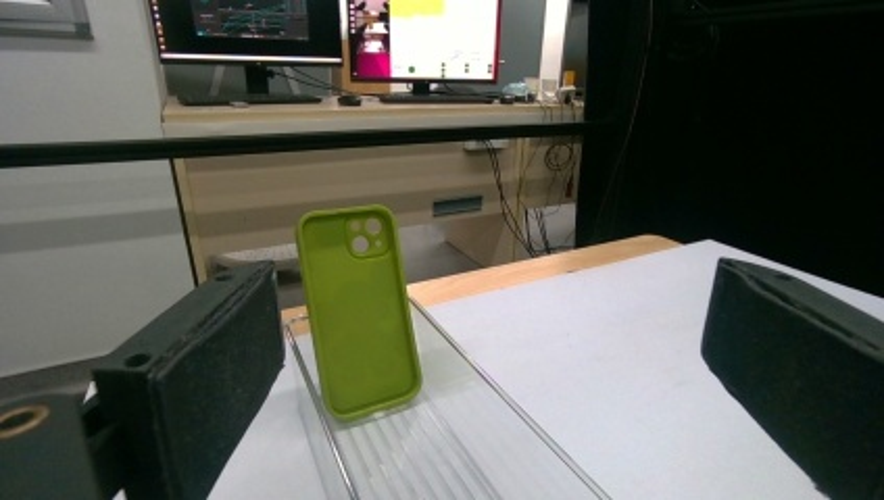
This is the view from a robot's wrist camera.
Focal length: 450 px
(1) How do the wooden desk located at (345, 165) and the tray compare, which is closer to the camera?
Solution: tray
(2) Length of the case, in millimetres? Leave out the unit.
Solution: 157
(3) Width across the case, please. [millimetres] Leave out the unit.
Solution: 76
